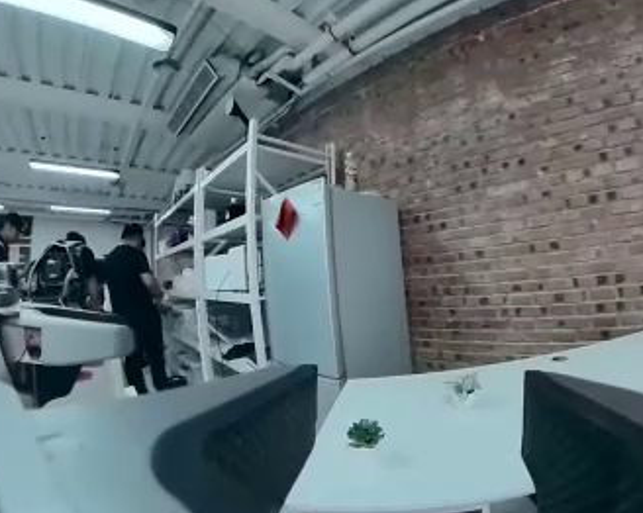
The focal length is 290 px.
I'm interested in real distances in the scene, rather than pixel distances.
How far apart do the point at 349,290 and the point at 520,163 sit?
95.4 centimetres

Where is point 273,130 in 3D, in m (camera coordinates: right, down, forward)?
(-0.498, -1.182, 2.742)

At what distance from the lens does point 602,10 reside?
63.9cm

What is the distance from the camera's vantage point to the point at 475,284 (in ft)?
4.157

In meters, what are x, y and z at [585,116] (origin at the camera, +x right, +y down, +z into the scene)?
(1.051, -0.578, 0.804)

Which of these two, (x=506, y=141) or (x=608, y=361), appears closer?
(x=608, y=361)

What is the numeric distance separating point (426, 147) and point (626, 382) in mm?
1382

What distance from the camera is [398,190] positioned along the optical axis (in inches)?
63.37

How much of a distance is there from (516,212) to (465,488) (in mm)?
1112

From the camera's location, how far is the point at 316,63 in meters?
1.882

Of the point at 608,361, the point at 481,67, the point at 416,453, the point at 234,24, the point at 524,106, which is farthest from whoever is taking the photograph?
the point at 234,24

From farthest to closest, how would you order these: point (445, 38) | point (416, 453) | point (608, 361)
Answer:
point (445, 38), point (608, 361), point (416, 453)

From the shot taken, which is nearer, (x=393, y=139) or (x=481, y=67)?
(x=481, y=67)

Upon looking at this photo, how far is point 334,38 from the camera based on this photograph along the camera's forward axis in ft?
4.847

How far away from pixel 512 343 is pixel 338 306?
2.642ft

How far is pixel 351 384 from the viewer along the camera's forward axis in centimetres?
94.7

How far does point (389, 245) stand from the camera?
147.3 centimetres

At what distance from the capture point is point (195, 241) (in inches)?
93.18

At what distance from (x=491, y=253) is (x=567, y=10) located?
1276 millimetres

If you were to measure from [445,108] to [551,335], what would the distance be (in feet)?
4.112

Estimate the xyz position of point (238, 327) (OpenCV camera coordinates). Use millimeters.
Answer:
(-723, 610, 2615)

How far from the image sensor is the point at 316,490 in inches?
18.30

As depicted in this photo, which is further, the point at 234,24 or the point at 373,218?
the point at 234,24
